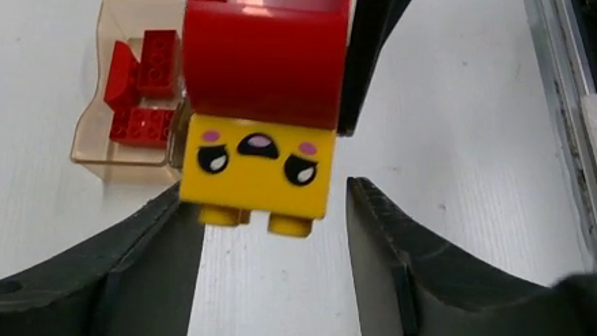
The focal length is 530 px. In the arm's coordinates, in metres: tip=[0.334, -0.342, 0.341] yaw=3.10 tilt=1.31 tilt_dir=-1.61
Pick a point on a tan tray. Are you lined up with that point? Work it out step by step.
Tan tray: at (87, 153)
Spot straight below the gripper: (271, 187)
Gap right in the image ≈ -0.175 m
Gap up in the image ≈ 0.120 m
Image right, in the arm's axes = (cos(yaw), sin(yaw)) = (cos(3.10), sin(3.10)) = (-0.999, 0.042)
Image up, in the arm's axes = (-sin(yaw), cos(yaw)) = (-0.042, -0.999)
Move = gap right × image right + gap up × image up = -0.175 × (-0.999, 0.042) + 0.120 × (-0.042, -0.999) = (0.170, -0.127) m
Goal = tip + move = (0.334, -0.342) + (0.170, -0.127) = (0.504, -0.469) m
Length of the move = √(0.170² + (-0.127)²) = 0.212 m
Lined up (within 0.02 m)? 0.212 ≥ 0.02, so no
